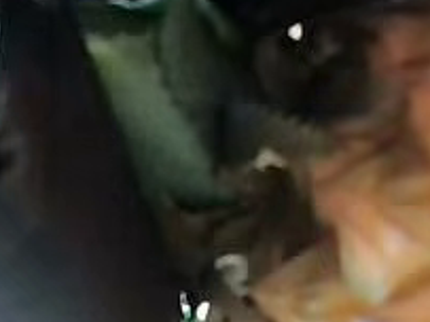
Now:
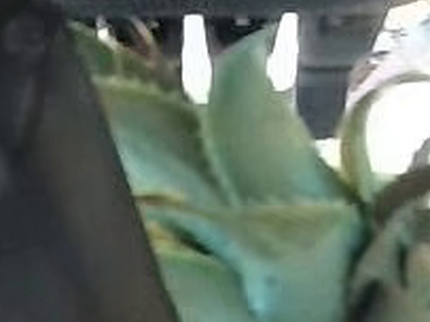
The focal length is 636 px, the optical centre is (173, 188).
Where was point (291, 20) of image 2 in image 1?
out of view
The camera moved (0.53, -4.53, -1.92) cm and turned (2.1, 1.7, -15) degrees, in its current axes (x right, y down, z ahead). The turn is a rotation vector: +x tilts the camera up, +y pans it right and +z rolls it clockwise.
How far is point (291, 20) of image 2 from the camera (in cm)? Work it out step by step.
Same point in image 1: out of view, so can't triangulate
Estimated depth ~ 11.5 cm
